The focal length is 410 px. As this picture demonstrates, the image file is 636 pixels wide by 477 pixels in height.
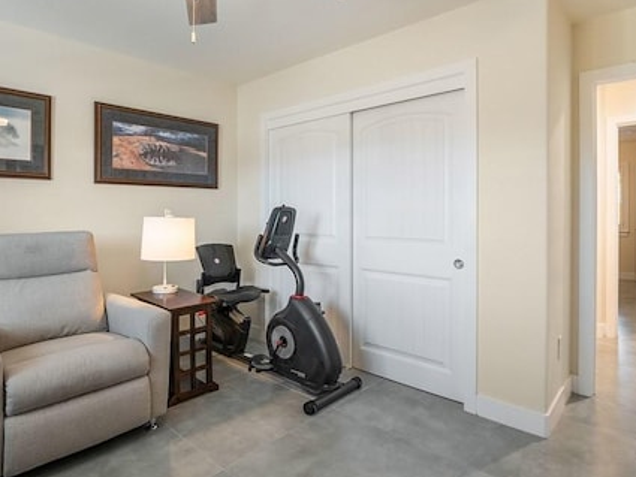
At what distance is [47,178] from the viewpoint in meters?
2.72

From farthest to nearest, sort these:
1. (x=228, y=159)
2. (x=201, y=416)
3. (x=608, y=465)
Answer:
(x=228, y=159), (x=201, y=416), (x=608, y=465)

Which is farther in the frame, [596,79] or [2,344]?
[596,79]

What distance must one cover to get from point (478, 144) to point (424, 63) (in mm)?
654

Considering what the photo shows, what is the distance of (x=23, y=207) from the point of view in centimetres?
264

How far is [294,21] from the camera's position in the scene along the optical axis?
2558 millimetres

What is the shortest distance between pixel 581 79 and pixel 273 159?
2337 mm

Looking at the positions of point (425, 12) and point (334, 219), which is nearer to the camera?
point (425, 12)

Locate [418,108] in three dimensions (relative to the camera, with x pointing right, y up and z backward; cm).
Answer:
(66, 87, -274)

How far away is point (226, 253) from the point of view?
350 centimetres

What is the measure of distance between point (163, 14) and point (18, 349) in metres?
2.06

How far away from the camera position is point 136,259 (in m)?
3.21

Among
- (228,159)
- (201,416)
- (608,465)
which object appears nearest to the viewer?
(608,465)

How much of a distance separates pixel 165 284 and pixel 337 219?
1350 millimetres

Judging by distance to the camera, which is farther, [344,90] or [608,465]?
[344,90]

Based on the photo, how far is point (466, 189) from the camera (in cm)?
252

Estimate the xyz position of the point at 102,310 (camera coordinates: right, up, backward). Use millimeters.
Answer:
(-1328, -434, -2525)

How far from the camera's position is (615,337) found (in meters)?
3.99

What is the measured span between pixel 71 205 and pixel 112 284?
661 millimetres

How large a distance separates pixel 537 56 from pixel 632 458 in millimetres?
2024

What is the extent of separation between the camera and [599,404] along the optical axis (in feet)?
8.80

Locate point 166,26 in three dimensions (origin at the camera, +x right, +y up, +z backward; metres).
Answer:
(-0.99, 1.39, -2.56)

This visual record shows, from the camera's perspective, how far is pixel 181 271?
3.50 metres
